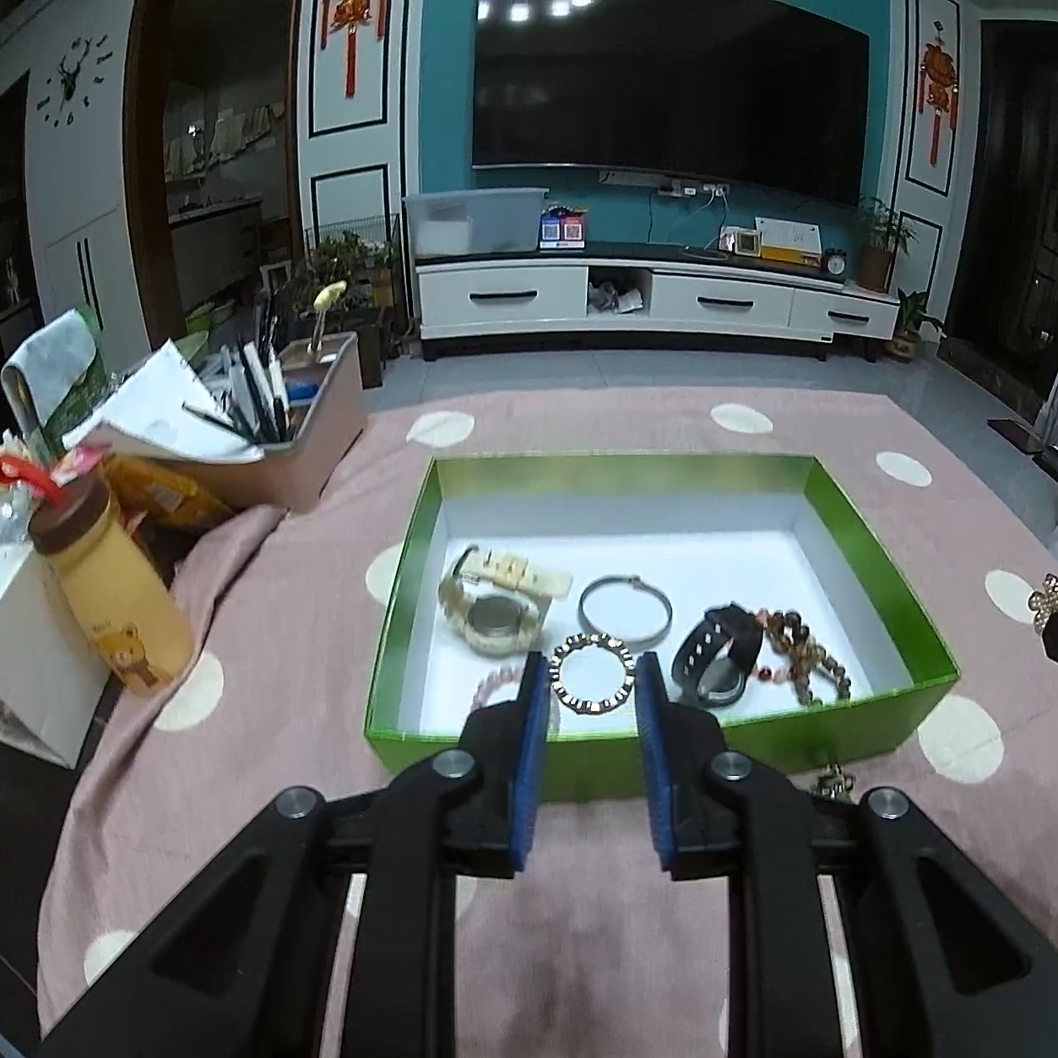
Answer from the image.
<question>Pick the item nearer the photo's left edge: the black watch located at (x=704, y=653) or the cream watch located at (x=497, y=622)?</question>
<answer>the cream watch</answer>
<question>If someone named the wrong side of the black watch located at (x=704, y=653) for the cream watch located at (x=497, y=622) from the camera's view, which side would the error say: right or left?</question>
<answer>right</answer>
